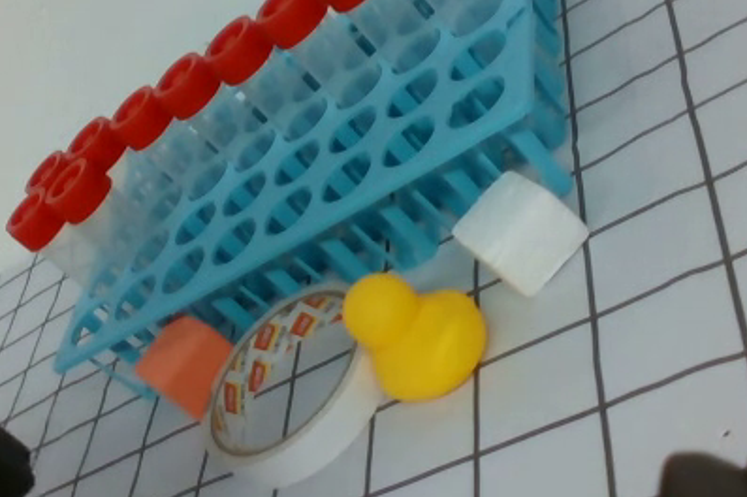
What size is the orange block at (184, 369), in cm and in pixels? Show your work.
True size ≈ 3.4 cm
Edges: (165, 396), (215, 329)
Size in the image = √((215 - 165)² + (396 - 329)²) = 84 px
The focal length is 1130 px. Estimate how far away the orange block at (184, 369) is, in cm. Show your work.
Depth = focal length · true size / size in the image = 1130 · 3.4 / 84 = 45.7 cm
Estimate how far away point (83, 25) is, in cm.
66.5
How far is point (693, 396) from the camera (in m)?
0.327
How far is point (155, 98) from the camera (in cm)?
50.2
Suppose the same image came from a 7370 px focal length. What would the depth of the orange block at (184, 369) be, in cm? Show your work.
Depth = focal length · true size / size in the image = 7370 · 3.4 / 84 = 298.3 cm
